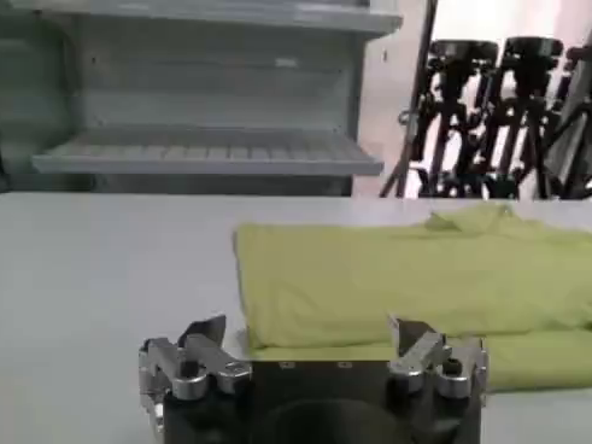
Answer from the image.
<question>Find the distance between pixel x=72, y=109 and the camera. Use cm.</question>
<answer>Approx. 123.1 centimetres.</answer>
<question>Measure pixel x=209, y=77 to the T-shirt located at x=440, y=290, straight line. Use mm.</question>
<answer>Approx. 1113 millimetres.</answer>
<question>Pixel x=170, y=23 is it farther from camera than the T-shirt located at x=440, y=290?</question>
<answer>Yes.</answer>
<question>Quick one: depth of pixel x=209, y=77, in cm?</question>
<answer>Approx. 128.3 centimetres.</answer>
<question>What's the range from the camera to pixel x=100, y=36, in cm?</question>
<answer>Approx. 119.1 centimetres.</answer>
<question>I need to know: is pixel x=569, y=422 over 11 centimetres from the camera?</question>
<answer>Yes.</answer>
